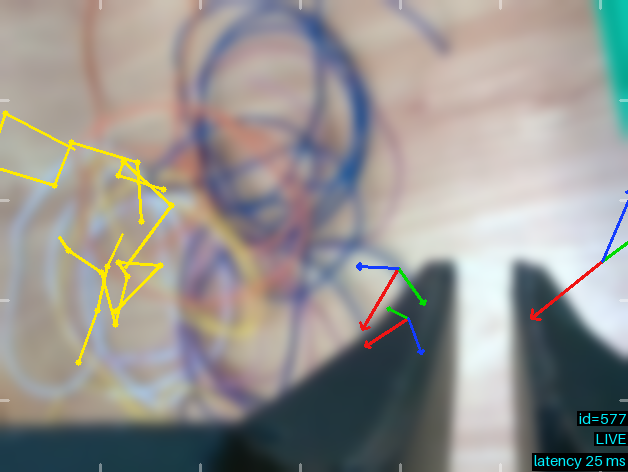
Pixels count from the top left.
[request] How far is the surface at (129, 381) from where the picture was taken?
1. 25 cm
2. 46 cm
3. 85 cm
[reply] 2
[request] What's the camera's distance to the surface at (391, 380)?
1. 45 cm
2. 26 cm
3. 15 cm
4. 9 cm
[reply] 4
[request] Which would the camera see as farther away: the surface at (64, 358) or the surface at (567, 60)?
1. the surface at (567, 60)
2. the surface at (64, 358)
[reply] 2
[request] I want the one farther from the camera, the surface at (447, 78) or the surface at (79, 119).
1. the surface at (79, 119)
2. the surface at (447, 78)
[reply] 1
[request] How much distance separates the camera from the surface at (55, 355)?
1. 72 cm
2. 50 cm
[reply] 2
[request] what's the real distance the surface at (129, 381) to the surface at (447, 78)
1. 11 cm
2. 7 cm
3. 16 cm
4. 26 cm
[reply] 4
